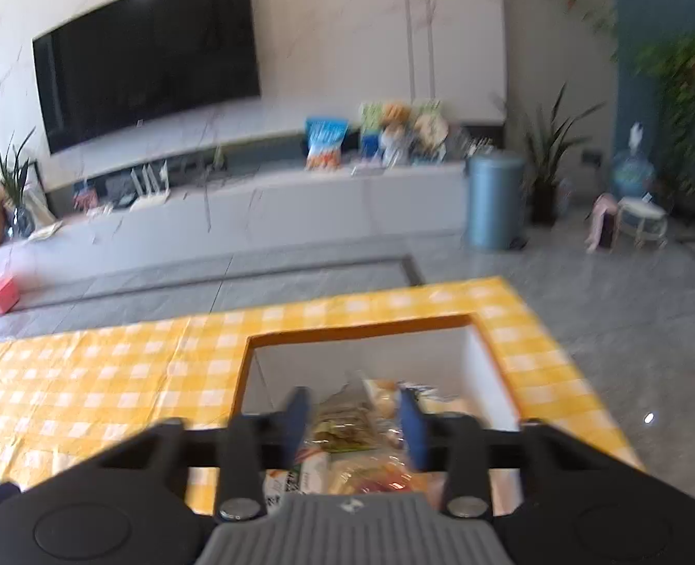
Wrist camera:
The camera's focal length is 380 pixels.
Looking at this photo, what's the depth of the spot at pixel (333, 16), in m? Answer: 1.436m or so.
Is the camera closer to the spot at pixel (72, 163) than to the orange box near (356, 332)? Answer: No
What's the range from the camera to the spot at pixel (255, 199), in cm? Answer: Maybe 158.0cm.
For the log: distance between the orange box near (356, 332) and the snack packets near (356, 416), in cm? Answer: Estimated: 7.9cm.
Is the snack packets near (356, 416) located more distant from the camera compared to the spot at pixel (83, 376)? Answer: No
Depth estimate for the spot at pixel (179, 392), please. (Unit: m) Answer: About 0.424m.
